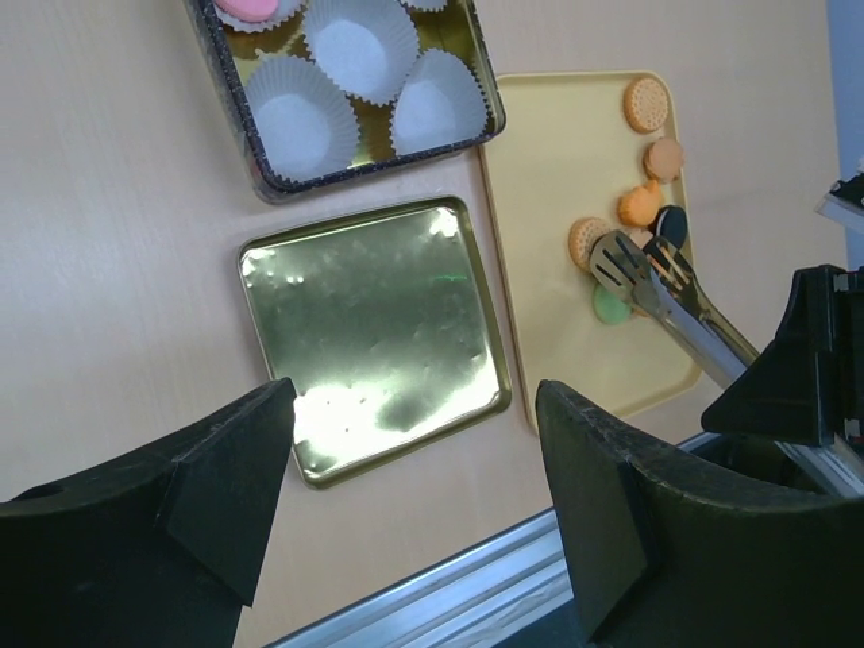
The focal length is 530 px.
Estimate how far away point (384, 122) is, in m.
0.34
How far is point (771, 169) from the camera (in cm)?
58.4
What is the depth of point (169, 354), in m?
0.32
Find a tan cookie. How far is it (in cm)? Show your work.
Location: (645, 100)
Opposite edges: (646, 77), (646, 132)
Apparent size = 132 - 77 = 55 px
True size: about 5.0 cm
Depth = focal length * true size / apparent size = 530 * 5.0 / 55 = 48.2 cm
